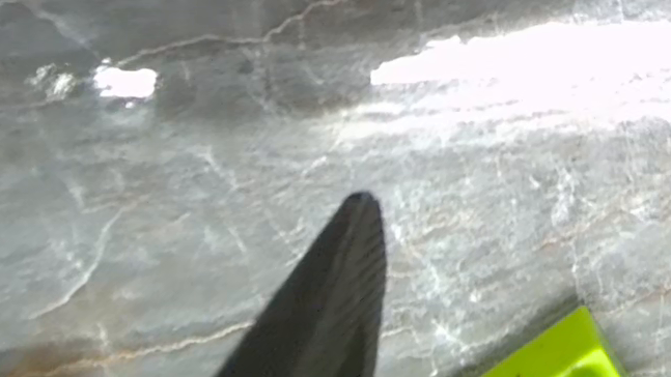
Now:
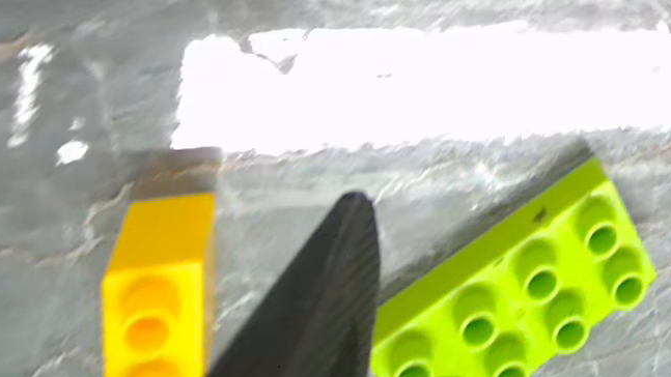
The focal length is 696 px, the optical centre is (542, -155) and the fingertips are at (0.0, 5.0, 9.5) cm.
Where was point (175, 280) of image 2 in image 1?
out of view
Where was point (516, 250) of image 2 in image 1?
out of view
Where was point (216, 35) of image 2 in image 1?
[84, 212]
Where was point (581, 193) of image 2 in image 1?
[565, 361]
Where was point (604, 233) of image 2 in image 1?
out of view
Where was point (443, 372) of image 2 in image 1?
out of view
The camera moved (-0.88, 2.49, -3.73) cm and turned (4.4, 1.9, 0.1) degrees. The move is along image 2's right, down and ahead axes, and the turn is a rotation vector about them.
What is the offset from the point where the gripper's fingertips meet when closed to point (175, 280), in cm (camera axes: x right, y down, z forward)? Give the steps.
Match in image 1: out of view, so can't triangulate
Estimated depth: about 12.2 cm
Right of the camera: about -6.5 cm
Down from the camera: about 7.2 cm
From the fingertips = (right, down, depth) - fingertips = (-6.5, 7.2, 12.2) - (0.0, 5.0, 9.5) = (-6.5, 2.2, 2.7) cm
Between the fingers? no
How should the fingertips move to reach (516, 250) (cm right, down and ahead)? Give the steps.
Match in image 1: out of view, so can't triangulate
Estimated depth: about 15.6 cm
Right of the camera: about -0.6 cm
Down from the camera: about 8.5 cm
From the fingertips = (right, down, depth) - fingertips = (-0.6, 8.5, 15.6) - (0.0, 5.0, 9.5) = (-0.6, 3.5, 6.1) cm
Between the fingers? no
